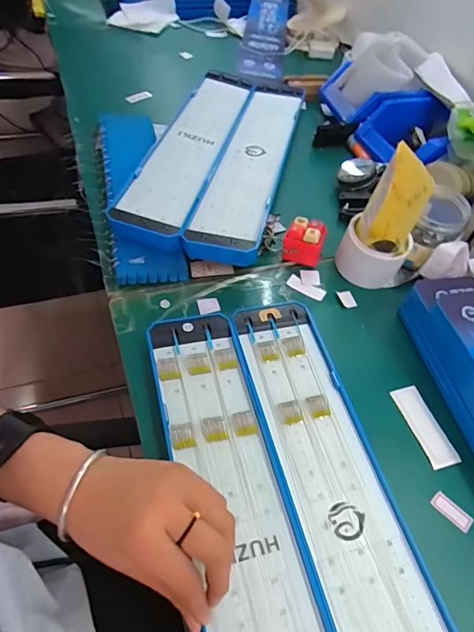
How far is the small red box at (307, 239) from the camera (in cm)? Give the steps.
Edges: (307, 218), (296, 264)
Actual size: about 5.8 cm
Size in pixels = sqrt((307 - 296)^2 + (264 - 218)^2) = 47 px
Focal length: about 440 px
Distance = focal length * actual size / size in pixels = 440 * 5.8 / 47 = 54.3 cm
